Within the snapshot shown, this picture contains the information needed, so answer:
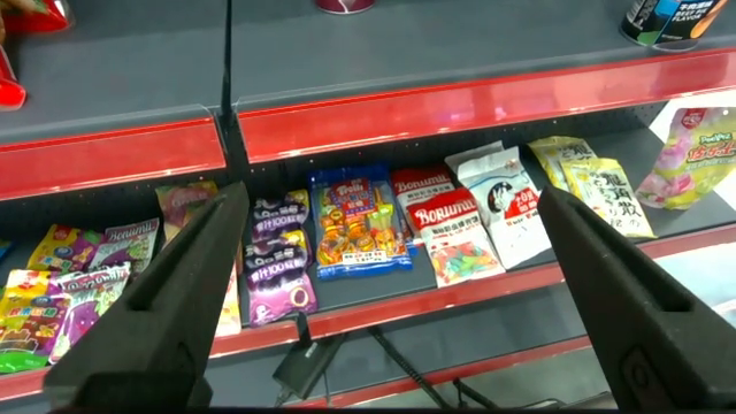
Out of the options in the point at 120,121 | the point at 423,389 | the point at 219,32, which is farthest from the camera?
the point at 423,389

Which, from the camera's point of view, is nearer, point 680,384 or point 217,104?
point 680,384

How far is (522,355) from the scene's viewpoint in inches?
38.76

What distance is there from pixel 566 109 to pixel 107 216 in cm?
82.6

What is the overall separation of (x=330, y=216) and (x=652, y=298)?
621 mm

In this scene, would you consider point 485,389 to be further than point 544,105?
Yes

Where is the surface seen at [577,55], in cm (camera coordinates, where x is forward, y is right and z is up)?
(32.4, 18.5, 14.1)

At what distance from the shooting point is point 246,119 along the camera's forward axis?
29.1cm

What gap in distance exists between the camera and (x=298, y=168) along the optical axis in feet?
2.404

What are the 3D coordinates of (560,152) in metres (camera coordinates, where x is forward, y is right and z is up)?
(0.809, 0.421, 0.141)

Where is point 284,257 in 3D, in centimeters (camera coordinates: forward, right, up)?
(66.9, -14.6, -7.1)

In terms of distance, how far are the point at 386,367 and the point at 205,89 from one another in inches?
32.72

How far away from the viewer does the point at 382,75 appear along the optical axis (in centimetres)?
30.8

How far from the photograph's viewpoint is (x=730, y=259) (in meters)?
1.184

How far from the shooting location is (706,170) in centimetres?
68.6

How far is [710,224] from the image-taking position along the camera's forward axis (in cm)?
72.4

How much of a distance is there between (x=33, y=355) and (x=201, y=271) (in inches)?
31.84

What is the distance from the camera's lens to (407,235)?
689 millimetres

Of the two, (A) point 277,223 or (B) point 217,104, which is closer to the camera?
(B) point 217,104

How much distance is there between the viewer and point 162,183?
2.306ft

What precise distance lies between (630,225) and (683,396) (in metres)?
0.771

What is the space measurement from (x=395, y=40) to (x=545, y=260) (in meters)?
0.509

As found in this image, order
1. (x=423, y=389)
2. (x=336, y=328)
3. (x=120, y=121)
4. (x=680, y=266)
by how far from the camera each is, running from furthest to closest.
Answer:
(x=680, y=266), (x=423, y=389), (x=336, y=328), (x=120, y=121)
